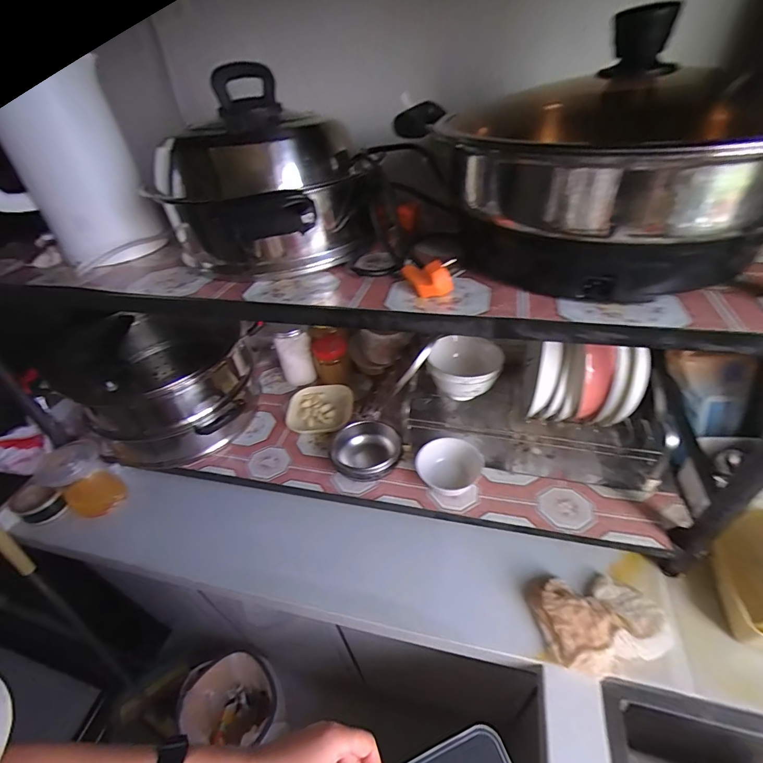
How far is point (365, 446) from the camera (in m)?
0.680
